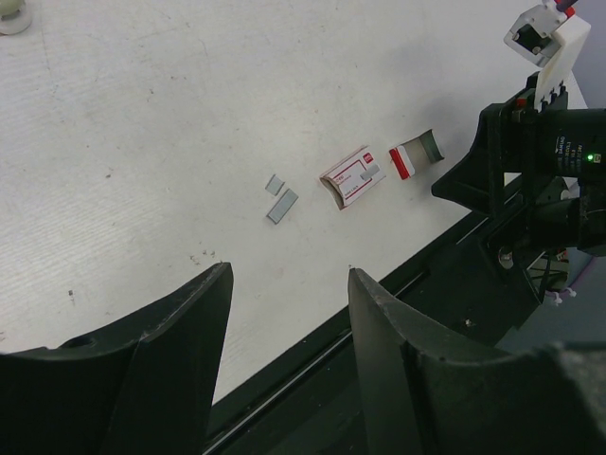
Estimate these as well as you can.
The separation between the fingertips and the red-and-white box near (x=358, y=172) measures 266 millimetres.
